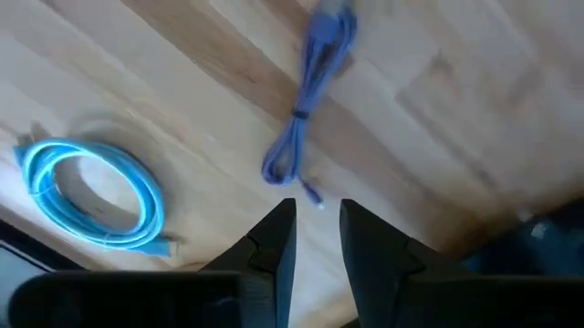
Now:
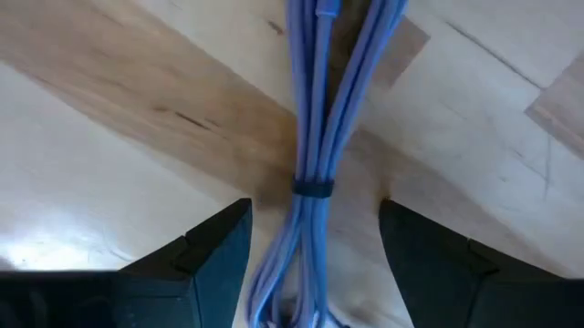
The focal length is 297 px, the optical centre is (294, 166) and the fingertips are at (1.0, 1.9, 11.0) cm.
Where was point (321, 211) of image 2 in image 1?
[304, 127]
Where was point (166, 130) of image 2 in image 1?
[239, 82]
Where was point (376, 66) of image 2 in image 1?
[334, 69]
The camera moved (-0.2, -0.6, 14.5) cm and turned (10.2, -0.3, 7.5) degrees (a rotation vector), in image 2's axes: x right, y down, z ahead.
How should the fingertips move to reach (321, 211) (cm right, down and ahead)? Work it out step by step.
In image 1: (304, 127)
Lens distortion: small
Corrected for the turn = (304, 127) rotated by (-10.2, 0.3, -7.5) degrees = (304, 179)
Disparity in y = 179 − 211 = -32 px
Pixels from centre = 179 − 166 = 13 px
Depth = (focal length × move down − pixels from centre × move ahead) ÷ disparity = (297 × (-0.6) − 13 × 14.5) ÷ (-32) = (-178.2 − 188.5) ÷ (-32) = -366.7 ÷ (-32) = 11.5 cm
Right of the camera = (x − centre x) × depth ÷ focal length = (321 − 294) × 11.5 ÷ 297 = 1.0 cm
Down from the camera = (y − centre y) × depth ÷ focal length = (211 − 166) × 11.5 ÷ 297 = 1.7 cm
Offset = (right, down, depth) − fingertips = (1.0, 1.7, 11.5) − (1.0, 1.9, 11.0) = (0.0, -0.2, 0.5) cm
Between the fingers? yes
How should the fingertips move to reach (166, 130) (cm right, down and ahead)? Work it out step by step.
In image 1: (239, 82)
Lens distortion: small
Corrected for the turn = (239, 82) rotated by (-10.2, 0.3, -7.5) degrees = (236, 144)
Disparity in x = 236 − 166 = 70 px
Pixels from centre = 236 − 294 = -58 px
Depth = (focal length × move right − pixels from centre × move ahead) ÷ disparity = (297 × (-0.2) − (-58) × 14.5) ÷ 70 = (-59.4 − (-841)) ÷ 70 = 781.6 ÷ 70 = 11.2 cm
Right of the camera = (x − centre x) × depth ÷ focal length = (166 − 294) × 11.2 ÷ 297 = -4.8 cm
Down from the camera = (y − centre y) × depth ÷ focal length = (130 − 166) × 11.2 ÷ 297 = -1.4 cm
Offset = (right, down, depth) − fingertips = (-4.8, -1.4, 11.2) − (1.0, 1.9, 11.0) = (-5.8, -3.3, 0.2) cm
Between the fingers? no
